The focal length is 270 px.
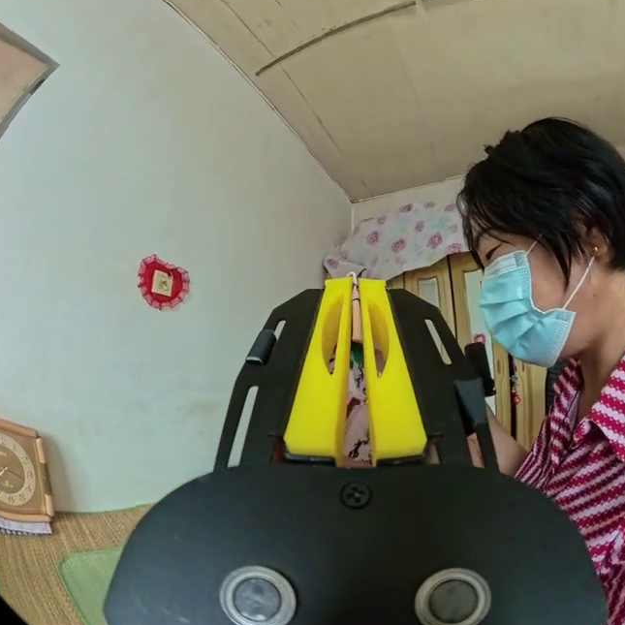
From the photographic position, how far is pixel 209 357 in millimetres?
1647

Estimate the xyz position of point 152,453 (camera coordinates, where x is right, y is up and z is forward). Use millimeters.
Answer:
(-901, -774, 1274)

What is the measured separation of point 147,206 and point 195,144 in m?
0.56

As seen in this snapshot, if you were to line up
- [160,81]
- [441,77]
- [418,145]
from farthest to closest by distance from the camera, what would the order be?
1. [418,145]
2. [441,77]
3. [160,81]

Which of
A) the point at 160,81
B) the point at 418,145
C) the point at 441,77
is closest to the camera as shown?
the point at 160,81

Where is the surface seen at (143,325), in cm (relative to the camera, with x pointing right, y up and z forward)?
(-88.6, -7.8, 129.6)

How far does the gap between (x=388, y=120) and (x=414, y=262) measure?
1368 mm

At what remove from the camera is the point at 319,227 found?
8.773 feet

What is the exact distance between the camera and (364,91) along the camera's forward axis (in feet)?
5.90

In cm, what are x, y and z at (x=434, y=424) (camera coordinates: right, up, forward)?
(3.1, -3.1, 6.4)

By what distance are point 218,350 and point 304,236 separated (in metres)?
1.32

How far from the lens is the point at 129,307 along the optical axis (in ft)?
4.04

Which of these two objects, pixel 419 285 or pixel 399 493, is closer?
pixel 399 493

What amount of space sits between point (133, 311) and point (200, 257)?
0.53 meters

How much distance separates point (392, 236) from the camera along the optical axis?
2.43 m

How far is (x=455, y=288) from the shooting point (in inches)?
81.29

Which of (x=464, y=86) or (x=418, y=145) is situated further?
(x=418, y=145)

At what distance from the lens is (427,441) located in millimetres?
62

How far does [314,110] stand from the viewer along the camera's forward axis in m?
2.08

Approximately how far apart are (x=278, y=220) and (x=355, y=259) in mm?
860

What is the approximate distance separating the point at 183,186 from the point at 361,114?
1.71 meters

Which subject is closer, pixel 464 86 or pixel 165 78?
pixel 165 78

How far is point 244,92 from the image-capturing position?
1769mm
